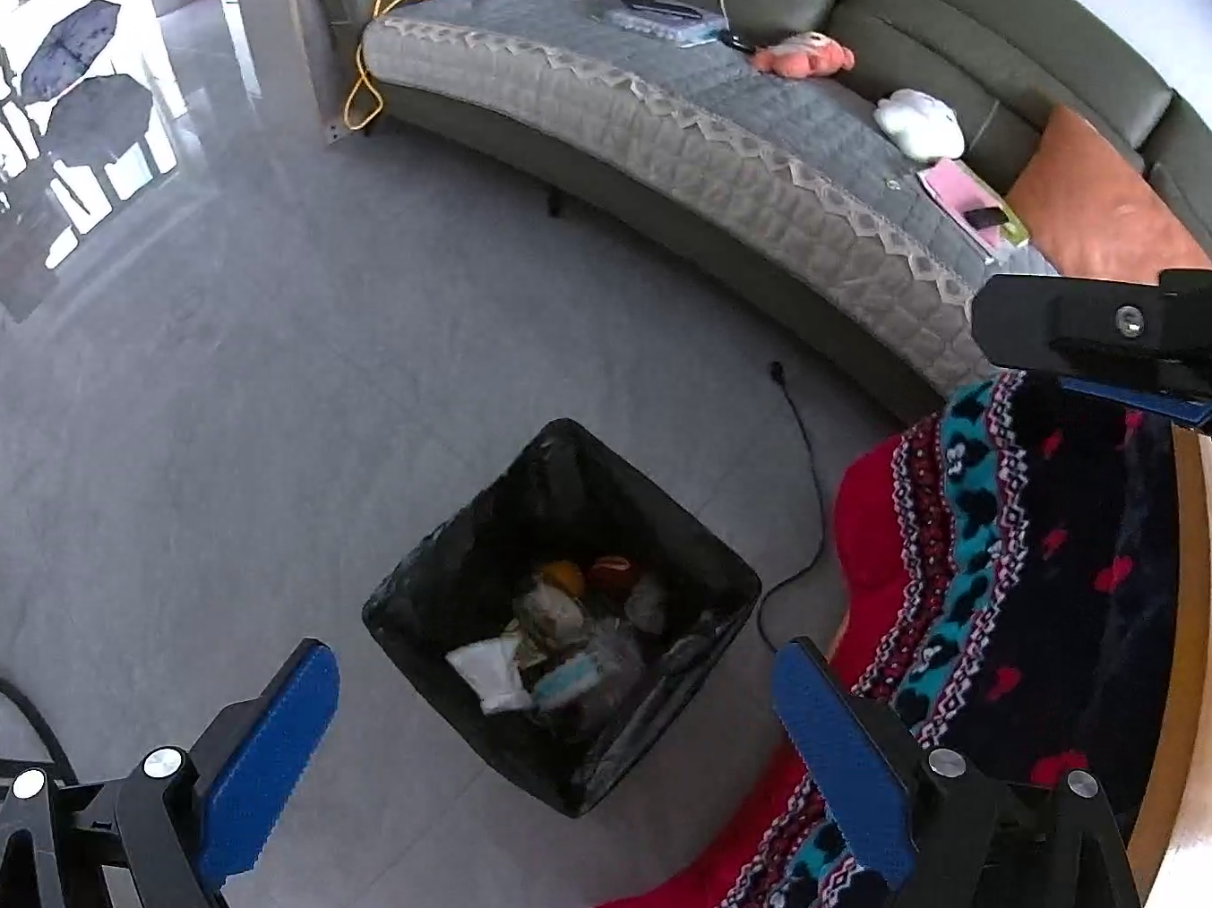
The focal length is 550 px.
Is the black bin seen at (567, 500) thinner than 20 centimeters in width? Format: JSON
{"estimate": false}
which way does the black bin seen at (567, 500) move in the image to get to the trash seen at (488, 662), up or down? Format: JSON
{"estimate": "down"}
